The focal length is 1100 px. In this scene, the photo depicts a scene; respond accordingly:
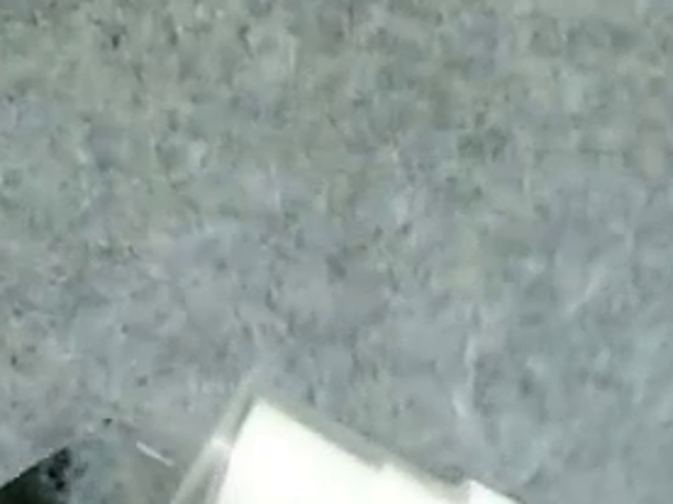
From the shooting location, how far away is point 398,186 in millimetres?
116

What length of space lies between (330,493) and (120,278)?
0.031 metres

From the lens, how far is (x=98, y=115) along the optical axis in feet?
0.376

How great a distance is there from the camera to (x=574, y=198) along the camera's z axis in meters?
0.117

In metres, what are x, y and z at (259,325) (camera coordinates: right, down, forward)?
(-0.008, 0.008, 0.117)

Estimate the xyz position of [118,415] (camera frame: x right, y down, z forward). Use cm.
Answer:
(-2.3, 1.8, 11.7)

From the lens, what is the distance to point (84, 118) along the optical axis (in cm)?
11.4

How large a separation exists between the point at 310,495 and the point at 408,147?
0.121 ft

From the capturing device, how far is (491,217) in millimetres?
116

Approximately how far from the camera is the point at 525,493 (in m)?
0.119

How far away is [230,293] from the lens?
11.6cm

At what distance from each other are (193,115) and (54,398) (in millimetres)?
34

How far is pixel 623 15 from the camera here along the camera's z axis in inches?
4.54

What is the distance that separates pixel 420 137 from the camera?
116 millimetres

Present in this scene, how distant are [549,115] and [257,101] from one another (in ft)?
0.096

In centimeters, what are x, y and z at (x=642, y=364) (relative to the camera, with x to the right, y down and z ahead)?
(3.1, 1.2, 11.8)

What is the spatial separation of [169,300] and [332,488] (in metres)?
0.026
